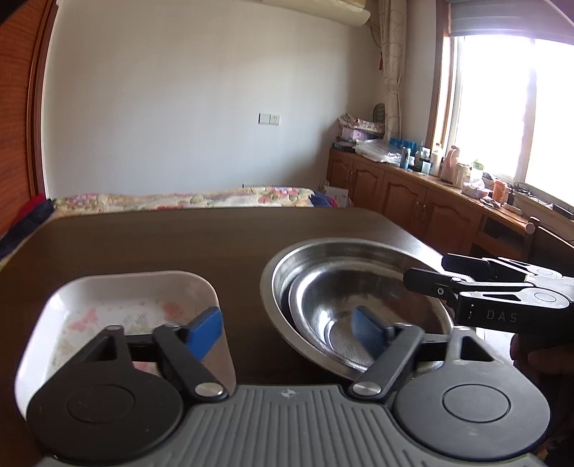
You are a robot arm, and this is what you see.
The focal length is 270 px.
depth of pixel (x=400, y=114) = 1.84 m.
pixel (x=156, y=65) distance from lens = 1.45 m.
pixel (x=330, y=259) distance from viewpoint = 0.23 m.
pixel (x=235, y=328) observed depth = 0.22 m.
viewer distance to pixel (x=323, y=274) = 0.22 m.
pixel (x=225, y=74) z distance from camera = 1.68 m.
